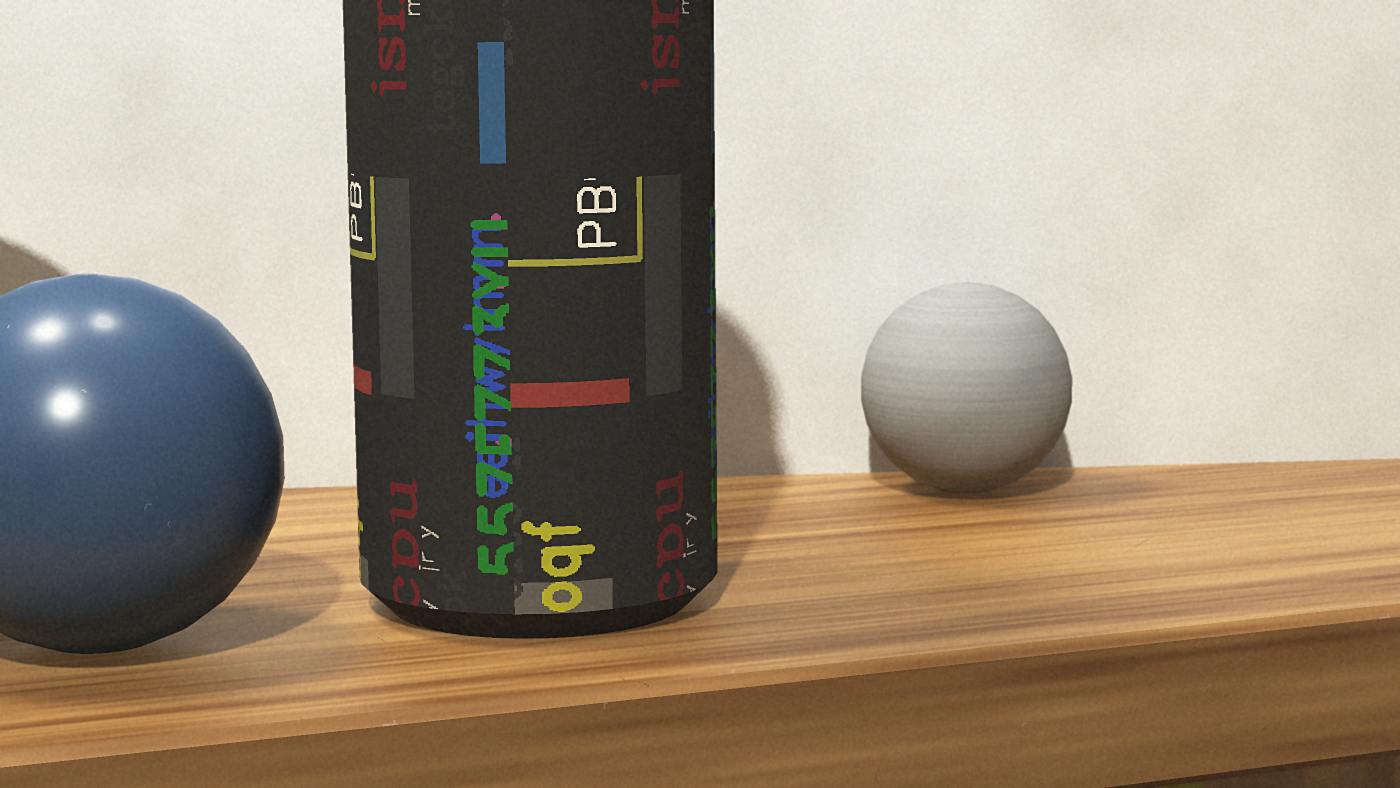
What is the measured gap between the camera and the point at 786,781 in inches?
16.15

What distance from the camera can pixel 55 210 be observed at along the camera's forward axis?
560 millimetres

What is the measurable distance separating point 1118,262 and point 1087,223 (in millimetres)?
13

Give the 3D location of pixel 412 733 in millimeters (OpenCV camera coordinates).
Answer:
(-46, 55, 386)

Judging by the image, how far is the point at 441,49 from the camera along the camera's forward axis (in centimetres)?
41.1

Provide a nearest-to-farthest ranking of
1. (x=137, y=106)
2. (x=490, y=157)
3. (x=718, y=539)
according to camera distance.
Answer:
(x=490, y=157) < (x=718, y=539) < (x=137, y=106)

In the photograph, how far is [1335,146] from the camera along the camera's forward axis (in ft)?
1.936

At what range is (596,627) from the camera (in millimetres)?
431

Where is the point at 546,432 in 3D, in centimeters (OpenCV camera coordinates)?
(-2.7, 0.7, 41.9)

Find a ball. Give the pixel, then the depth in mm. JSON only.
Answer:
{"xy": [966, 387], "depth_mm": 536}

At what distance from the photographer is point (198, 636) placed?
43.4 cm

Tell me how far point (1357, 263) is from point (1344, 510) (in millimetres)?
83

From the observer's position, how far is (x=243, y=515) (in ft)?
1.339

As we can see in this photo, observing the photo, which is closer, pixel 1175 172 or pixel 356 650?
pixel 356 650

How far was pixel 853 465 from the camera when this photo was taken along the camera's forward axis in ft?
1.934

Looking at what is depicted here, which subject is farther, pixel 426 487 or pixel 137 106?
pixel 137 106

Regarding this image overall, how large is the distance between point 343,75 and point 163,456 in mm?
189

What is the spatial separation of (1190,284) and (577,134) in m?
0.230
